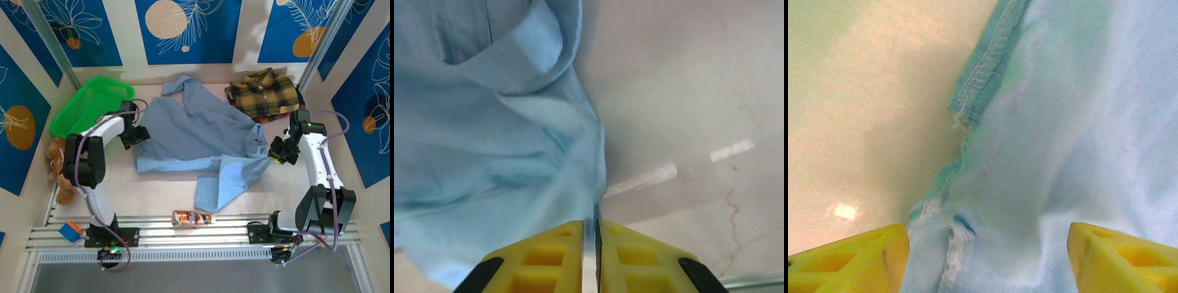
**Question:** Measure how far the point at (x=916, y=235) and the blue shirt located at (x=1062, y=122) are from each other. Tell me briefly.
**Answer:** 0.085 m or so.

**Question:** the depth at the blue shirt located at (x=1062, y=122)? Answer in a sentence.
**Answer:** The camera is 0.106 m from the blue shirt located at (x=1062, y=122).

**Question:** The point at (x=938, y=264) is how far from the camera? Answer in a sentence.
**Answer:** The camera is 0.116 m from the point at (x=938, y=264).

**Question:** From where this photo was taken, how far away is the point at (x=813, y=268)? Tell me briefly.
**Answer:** 0.065 m from the camera.

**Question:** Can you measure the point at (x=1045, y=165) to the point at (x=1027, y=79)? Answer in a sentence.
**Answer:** That's roughly 0.040 m.

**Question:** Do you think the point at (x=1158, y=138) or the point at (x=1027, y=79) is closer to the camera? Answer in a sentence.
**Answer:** That's the point at (x=1027, y=79).

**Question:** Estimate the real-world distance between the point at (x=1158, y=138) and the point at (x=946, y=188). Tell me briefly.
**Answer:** Close to 0.109 m.

